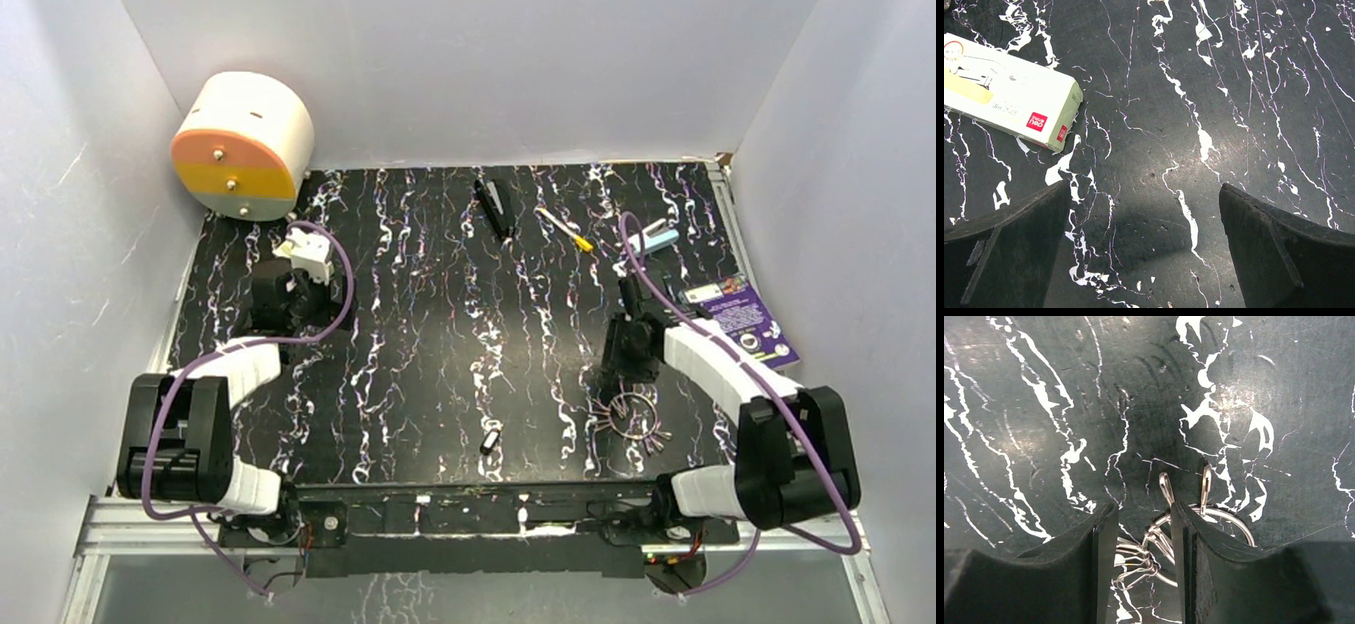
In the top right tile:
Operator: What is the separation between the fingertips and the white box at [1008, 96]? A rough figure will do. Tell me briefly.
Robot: About 12 centimeters.
